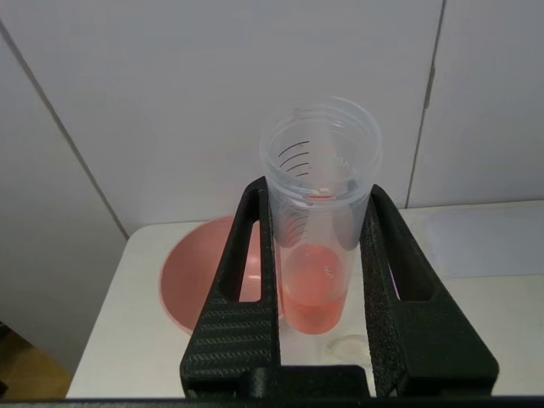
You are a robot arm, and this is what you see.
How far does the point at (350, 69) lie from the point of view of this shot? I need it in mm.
363 mm
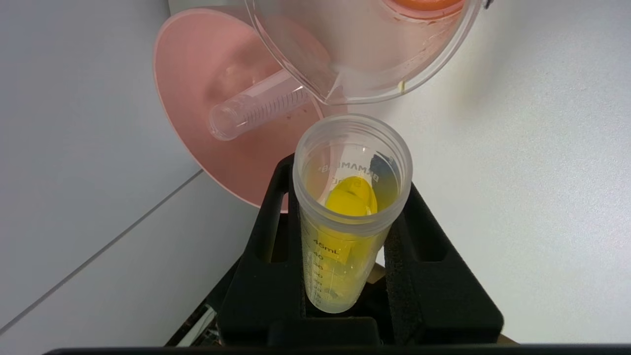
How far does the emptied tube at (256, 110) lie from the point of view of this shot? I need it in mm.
248 mm
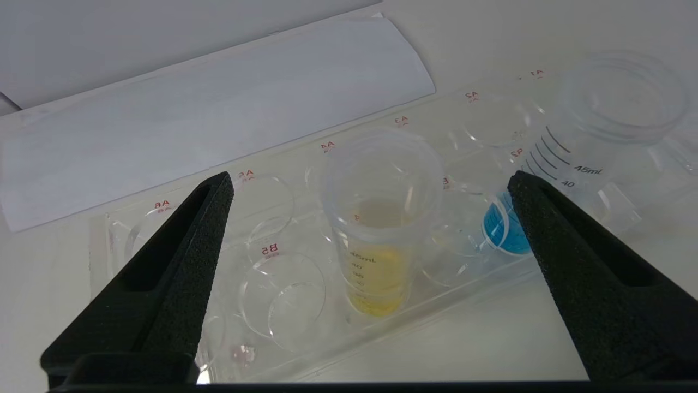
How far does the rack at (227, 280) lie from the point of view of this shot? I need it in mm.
200 mm
